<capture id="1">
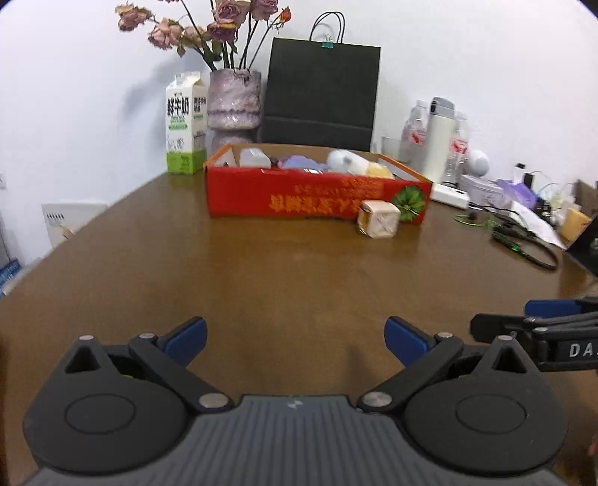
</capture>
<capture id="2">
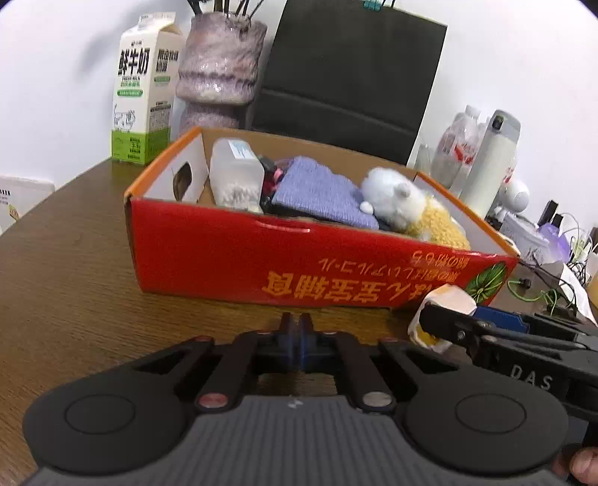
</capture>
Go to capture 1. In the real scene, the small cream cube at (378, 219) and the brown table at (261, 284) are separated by 0.177m, point to point.
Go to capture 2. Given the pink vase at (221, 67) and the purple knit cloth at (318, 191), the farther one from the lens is the pink vase.
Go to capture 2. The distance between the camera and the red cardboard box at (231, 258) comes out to 0.159m.
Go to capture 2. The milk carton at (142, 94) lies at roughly 0.292m from the camera.
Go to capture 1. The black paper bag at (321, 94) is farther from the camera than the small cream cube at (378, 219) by 0.212m.
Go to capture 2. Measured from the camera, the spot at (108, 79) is 0.414m away.
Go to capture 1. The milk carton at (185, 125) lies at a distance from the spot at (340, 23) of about 0.476m.
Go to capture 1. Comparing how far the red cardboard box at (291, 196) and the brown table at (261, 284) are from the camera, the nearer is the brown table.
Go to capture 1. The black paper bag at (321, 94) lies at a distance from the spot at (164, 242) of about 0.472m.
